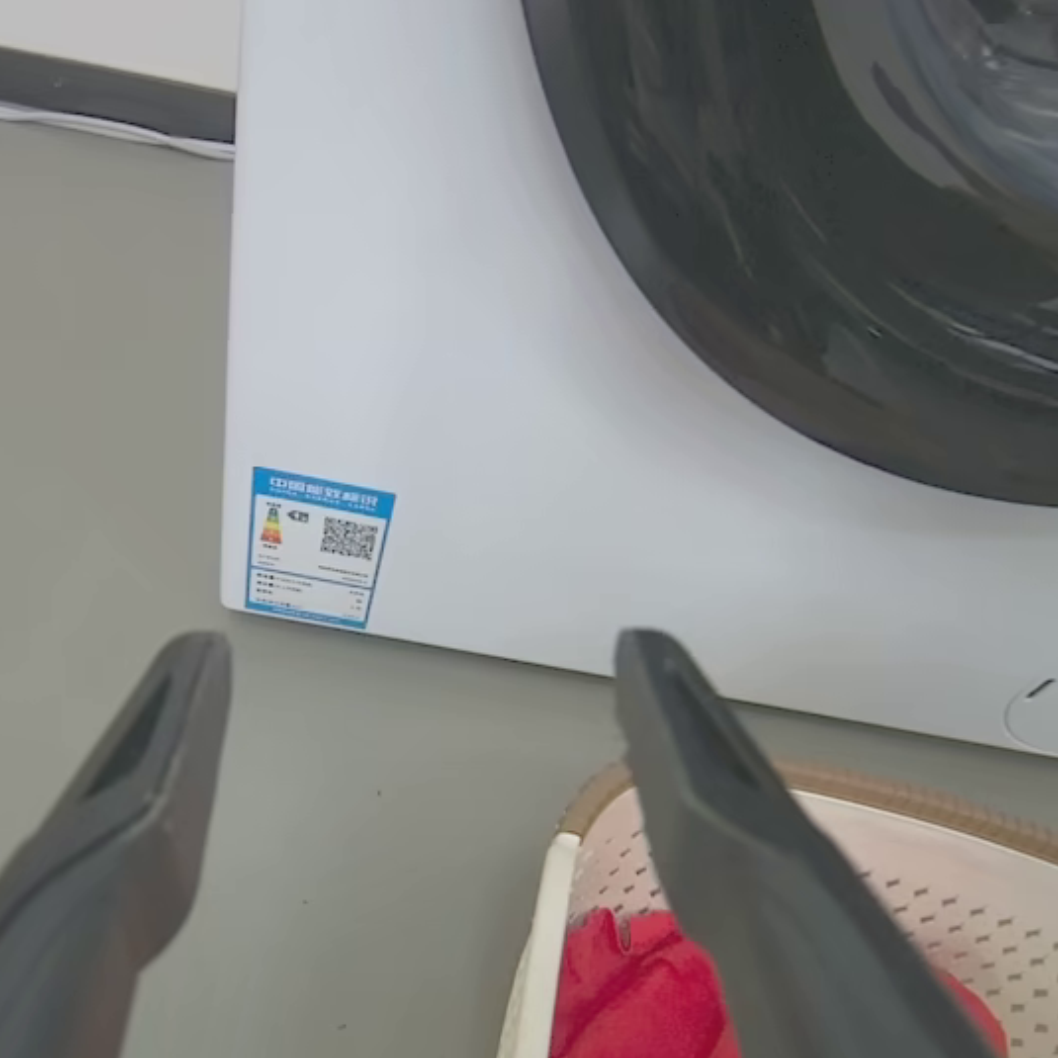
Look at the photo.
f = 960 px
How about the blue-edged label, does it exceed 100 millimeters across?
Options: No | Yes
No
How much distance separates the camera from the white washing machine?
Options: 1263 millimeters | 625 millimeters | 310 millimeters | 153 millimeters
310 millimeters
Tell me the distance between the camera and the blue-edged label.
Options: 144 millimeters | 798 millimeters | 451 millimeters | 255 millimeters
451 millimeters
